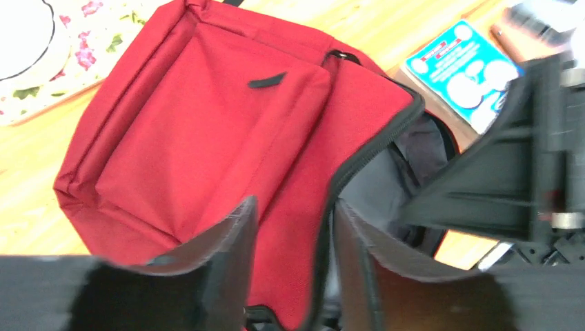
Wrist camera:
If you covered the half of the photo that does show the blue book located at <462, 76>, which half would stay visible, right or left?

left

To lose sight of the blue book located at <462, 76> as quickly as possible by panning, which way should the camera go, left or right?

left

